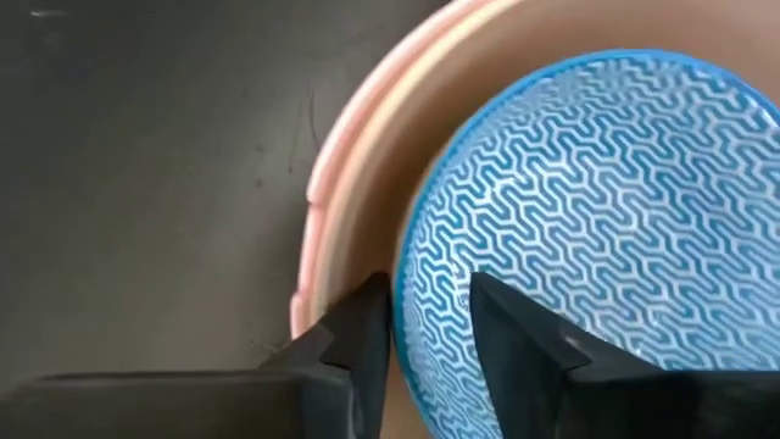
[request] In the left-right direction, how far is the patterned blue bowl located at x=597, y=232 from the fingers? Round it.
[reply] 5 centimeters right
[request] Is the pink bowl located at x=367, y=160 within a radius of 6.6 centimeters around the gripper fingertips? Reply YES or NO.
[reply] YES
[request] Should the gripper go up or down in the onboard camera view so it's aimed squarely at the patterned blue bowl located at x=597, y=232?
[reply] up
